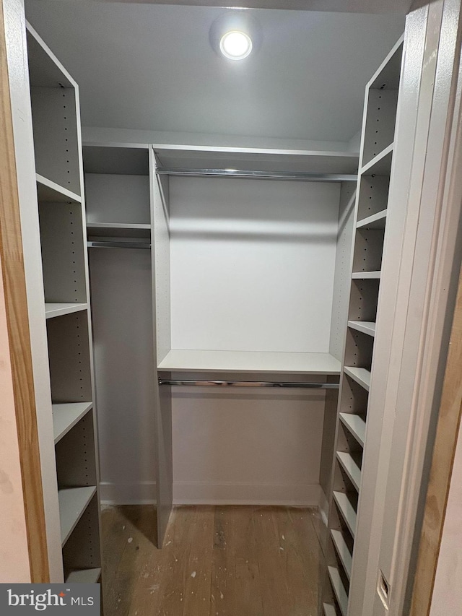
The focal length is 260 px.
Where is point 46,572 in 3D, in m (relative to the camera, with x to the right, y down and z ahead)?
(-0.43, 0.61, 0.61)

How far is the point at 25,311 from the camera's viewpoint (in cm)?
54

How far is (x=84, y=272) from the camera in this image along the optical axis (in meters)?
1.05

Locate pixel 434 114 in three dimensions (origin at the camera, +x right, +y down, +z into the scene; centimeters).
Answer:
(38, -36, 49)

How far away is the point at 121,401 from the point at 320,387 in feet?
4.43

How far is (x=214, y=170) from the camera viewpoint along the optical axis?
138cm

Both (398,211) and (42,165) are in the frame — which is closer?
(398,211)

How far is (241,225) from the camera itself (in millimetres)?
1737

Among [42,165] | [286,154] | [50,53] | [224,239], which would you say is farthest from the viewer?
[224,239]

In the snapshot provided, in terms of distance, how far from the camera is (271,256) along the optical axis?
1766 millimetres

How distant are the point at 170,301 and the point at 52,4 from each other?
53.3 inches

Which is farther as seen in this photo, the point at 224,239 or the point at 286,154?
the point at 224,239

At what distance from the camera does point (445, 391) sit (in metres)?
0.48

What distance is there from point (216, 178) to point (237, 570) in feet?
7.68

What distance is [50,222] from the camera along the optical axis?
3.35 ft

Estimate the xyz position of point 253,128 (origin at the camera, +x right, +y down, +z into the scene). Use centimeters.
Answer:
(13, -104, 153)

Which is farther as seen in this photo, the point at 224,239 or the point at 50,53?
the point at 224,239

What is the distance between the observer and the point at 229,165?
150 centimetres

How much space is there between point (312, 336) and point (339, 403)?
646mm

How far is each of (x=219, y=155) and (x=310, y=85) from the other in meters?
0.51

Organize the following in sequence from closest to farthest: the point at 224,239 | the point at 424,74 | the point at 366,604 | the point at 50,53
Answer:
the point at 424,74, the point at 366,604, the point at 50,53, the point at 224,239

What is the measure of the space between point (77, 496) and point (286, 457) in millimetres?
1383

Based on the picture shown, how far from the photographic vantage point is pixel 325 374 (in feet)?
5.01
